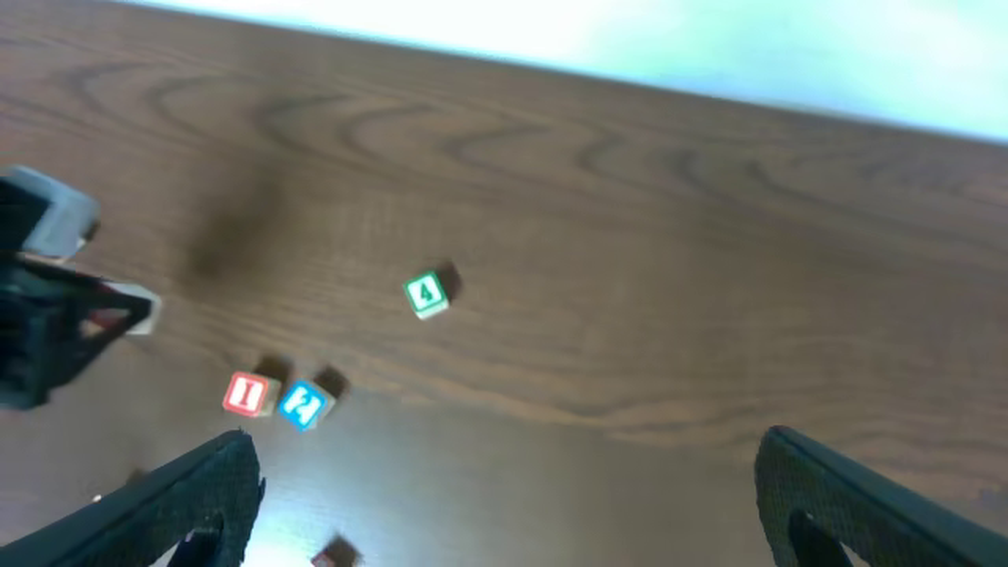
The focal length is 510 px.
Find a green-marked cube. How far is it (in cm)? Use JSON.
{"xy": [426, 292], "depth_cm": 44.3}
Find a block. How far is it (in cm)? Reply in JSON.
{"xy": [254, 391], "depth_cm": 42.2}
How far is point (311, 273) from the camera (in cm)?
47.7
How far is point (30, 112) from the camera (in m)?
0.510
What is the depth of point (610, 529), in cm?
42.9
